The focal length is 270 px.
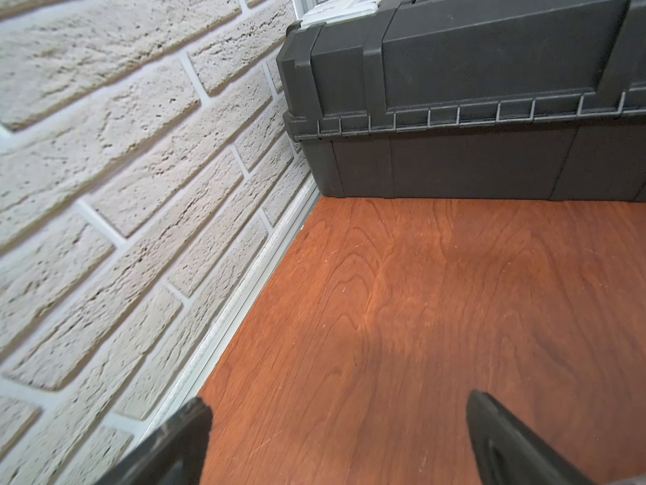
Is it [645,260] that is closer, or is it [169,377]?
[645,260]

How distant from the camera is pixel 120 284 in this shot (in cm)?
26.1

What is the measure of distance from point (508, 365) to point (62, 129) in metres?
0.378

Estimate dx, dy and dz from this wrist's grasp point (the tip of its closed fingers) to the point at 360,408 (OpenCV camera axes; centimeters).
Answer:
(2.4, 7.4, 12.3)

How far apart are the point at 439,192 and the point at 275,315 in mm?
240

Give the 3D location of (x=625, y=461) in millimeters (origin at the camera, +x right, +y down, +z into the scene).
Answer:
(187, 127, 151)

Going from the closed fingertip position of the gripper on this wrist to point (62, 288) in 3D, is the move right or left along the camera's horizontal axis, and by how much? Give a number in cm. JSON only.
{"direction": "left", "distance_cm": 20.9}

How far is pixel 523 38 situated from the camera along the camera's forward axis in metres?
0.200

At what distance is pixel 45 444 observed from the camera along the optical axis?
228mm

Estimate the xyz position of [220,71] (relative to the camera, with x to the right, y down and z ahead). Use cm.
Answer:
(-11.6, -18.2, 32.2)

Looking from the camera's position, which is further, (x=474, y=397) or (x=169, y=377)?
(x=169, y=377)

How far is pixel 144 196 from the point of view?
26.9 centimetres

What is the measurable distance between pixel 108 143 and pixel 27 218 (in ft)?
0.249

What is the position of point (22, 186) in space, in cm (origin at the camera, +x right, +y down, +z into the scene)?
(-20.5, -3.6, 20.1)

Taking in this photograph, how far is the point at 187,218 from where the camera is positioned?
311mm

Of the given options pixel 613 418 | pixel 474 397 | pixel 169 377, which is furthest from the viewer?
pixel 169 377

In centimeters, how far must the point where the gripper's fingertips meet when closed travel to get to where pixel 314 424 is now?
15.5

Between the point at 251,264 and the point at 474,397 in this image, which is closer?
the point at 474,397

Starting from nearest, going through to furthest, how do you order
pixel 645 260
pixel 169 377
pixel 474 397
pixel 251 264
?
pixel 474 397 → pixel 645 260 → pixel 169 377 → pixel 251 264

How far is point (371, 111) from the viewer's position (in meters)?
0.278

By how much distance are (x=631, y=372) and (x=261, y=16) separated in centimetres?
50.9

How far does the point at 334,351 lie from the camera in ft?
0.842

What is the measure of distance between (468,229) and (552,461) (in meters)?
0.271

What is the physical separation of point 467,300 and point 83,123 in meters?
0.350

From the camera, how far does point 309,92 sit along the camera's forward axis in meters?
0.292

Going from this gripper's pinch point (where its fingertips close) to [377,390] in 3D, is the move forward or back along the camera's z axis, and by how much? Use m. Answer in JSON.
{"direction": "forward", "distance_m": 0.128}

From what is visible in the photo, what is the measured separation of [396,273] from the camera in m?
0.290
